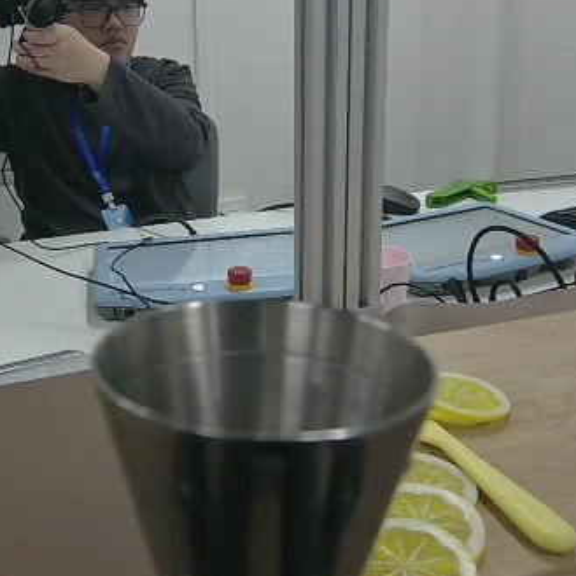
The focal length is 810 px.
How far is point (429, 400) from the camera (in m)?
0.169
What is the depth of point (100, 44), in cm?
152.6
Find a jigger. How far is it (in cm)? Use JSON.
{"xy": [270, 536], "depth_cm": 15.1}
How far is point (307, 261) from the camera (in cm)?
60.9
